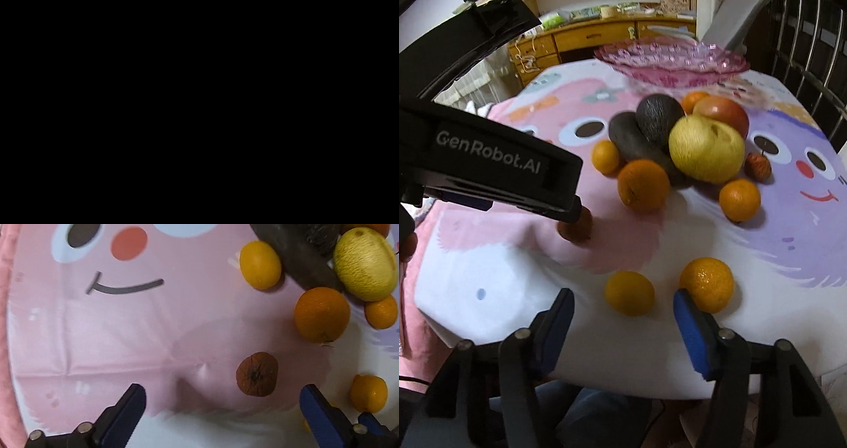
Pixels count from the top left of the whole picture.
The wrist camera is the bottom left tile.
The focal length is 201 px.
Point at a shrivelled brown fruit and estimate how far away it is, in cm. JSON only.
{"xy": [257, 374], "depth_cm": 13.3}
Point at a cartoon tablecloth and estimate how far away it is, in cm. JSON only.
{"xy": [124, 319], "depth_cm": 14.5}
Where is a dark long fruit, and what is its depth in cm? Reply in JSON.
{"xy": [284, 241], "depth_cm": 12.9}
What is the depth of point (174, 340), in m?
0.149
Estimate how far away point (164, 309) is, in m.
0.149
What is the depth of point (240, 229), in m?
0.161
